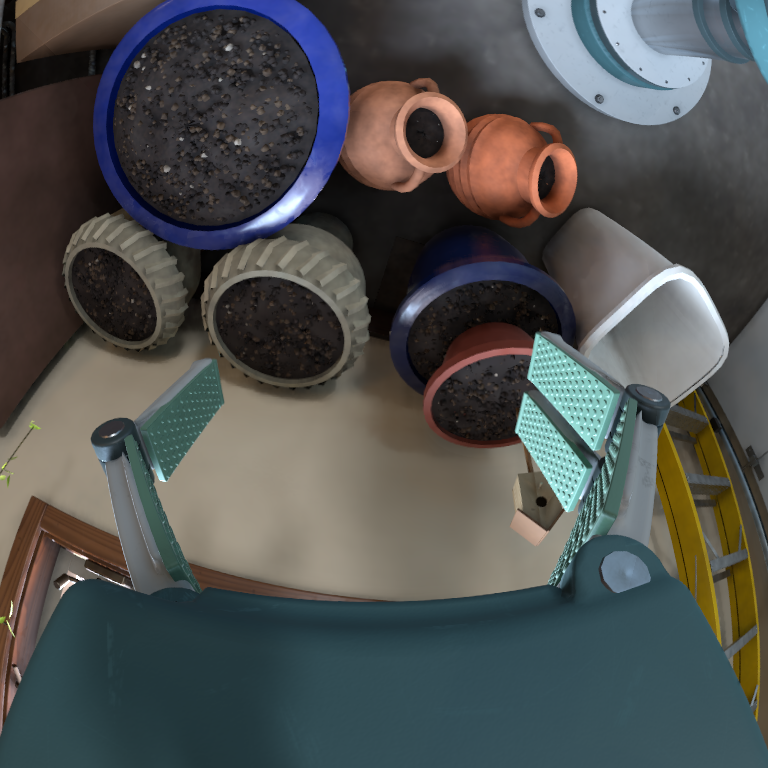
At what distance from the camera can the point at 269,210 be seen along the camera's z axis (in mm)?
529

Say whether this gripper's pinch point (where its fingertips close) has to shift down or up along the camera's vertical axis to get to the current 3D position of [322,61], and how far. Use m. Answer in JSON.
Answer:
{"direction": "up", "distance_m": 0.463}

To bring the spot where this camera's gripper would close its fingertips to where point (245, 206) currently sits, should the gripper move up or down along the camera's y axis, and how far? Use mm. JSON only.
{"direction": "up", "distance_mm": 311}

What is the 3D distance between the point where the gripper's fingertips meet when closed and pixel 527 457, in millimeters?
495

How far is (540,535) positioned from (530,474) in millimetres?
103

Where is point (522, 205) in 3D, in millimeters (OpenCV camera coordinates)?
(299, -385, 641)

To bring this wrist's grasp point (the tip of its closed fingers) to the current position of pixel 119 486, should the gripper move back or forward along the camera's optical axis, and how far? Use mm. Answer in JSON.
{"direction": "back", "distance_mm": 90}

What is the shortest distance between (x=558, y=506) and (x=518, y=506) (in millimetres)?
69

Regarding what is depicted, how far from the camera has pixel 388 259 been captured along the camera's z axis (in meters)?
0.981

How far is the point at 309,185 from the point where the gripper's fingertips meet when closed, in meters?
0.470

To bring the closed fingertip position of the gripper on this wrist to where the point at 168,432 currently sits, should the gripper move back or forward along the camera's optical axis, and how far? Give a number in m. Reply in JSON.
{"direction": "back", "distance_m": 0.054}

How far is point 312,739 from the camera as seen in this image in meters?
0.022

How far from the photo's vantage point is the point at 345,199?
846 millimetres

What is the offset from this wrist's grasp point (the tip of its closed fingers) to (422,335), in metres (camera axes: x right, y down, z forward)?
(0.085, -0.099, 0.534)

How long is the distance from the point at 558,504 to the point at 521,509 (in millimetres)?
61

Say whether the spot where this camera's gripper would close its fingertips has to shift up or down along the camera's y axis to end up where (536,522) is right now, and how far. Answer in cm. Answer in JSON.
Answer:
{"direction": "down", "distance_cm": 20.8}

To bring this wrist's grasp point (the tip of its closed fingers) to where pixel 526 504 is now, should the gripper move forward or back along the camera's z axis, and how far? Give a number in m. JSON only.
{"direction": "forward", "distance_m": 0.314}

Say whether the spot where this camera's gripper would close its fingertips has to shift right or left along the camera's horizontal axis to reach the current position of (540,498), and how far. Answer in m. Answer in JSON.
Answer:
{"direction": "right", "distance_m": 0.281}

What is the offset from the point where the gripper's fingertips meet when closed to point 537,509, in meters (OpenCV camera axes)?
(0.243, 0.196, 0.305)

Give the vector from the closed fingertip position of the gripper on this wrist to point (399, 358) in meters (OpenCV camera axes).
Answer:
(0.038, -0.054, 0.569)
